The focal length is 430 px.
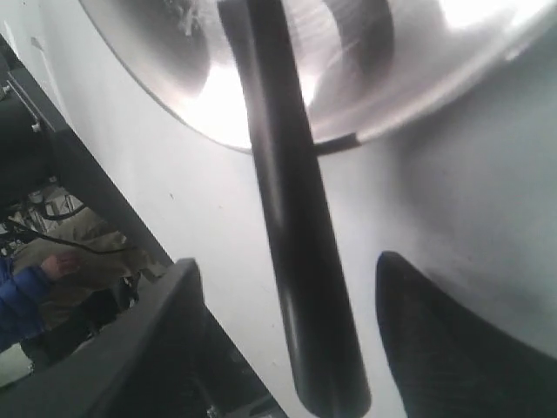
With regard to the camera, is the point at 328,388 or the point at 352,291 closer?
the point at 328,388

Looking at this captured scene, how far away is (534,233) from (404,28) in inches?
2.10

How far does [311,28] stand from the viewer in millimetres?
118

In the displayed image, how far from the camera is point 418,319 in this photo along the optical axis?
3.42 inches

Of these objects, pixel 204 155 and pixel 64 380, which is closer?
pixel 64 380

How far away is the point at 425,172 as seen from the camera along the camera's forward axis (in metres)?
0.11

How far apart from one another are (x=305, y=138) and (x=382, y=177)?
0.03 metres

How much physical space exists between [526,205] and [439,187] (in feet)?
0.07

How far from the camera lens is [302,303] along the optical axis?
0.10 m

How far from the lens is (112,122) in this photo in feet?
0.96

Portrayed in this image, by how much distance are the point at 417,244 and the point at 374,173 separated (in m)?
0.02

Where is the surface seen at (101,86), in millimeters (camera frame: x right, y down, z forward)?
(-116, -69, 285)

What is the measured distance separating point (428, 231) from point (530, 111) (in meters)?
0.04

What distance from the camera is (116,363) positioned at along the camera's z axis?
7.3 centimetres

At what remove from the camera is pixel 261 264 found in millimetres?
196

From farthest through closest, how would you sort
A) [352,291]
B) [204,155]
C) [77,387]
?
[204,155] → [352,291] → [77,387]

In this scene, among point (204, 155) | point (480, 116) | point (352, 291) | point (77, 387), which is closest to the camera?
point (77, 387)

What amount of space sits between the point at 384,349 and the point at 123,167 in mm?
259

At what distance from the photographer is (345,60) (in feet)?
0.37

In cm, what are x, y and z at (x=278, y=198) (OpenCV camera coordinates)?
(0.0, 0.2, 10.2)

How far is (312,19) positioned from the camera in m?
0.12

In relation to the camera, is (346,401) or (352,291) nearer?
(346,401)

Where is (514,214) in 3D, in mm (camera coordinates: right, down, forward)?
(52, 5, 96)
